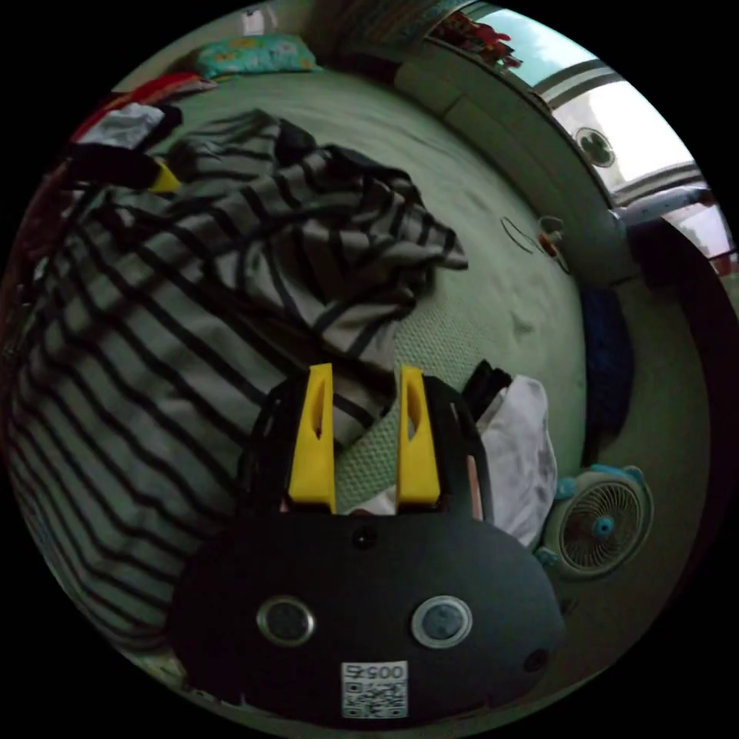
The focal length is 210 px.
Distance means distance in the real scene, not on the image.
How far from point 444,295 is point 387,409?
7.62 inches

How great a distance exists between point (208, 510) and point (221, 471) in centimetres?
4.1

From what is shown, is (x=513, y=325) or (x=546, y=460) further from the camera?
(x=513, y=325)

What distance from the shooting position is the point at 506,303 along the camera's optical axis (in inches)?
14.10

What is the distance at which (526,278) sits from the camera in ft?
1.440

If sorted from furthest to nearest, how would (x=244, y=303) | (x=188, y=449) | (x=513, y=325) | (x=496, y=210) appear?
1. (x=496, y=210)
2. (x=513, y=325)
3. (x=244, y=303)
4. (x=188, y=449)

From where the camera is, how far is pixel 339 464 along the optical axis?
0.163 metres

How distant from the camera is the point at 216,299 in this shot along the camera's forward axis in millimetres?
158

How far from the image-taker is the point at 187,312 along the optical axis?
14.8 cm

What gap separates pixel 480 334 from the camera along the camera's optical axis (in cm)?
30.5

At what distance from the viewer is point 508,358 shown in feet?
1.078

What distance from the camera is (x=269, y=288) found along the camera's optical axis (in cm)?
17.0

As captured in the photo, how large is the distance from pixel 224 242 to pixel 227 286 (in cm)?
6.0

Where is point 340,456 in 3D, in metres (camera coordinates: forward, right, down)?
(0.165, -0.026, 0.067)

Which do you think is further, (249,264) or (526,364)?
(526,364)

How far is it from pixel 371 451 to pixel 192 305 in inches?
8.21

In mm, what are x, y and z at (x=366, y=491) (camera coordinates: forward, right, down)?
(162, -5, 97)

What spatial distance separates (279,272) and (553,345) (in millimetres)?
626

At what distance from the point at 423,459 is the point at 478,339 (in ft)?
0.933

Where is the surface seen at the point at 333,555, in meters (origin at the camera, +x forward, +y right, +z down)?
(0.040, -0.009, 0.043)

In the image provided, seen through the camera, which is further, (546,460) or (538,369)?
(538,369)

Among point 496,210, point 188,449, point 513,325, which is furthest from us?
point 496,210

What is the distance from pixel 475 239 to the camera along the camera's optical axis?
14.08 inches
